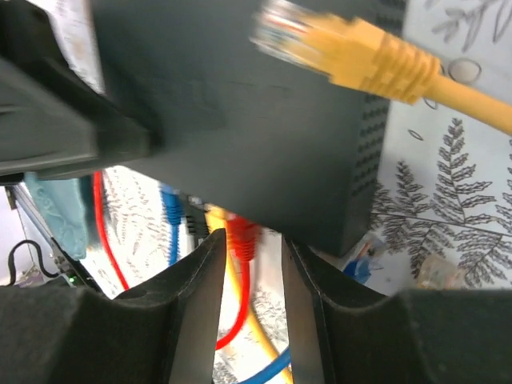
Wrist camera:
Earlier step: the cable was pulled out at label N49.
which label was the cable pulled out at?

N49

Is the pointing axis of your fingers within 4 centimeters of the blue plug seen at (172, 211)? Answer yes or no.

No.

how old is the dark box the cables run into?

can't tell from a photo

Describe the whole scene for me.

A dark grey box with vents on its side sits over a white cloth printed with black fern-like plants. Red, blue and yellow cables run around its lower edge, and a yellow cable with a clear-tipped plug is at the top right. Black gripper fingers come in from the bottom, and another dark part juts in at the left.

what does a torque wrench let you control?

how tightly a bolt is turned

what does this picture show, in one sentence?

A close-up of a black gripper near a dark vented box with red, blue and yellow network-style cables, over a plant-print cloth.

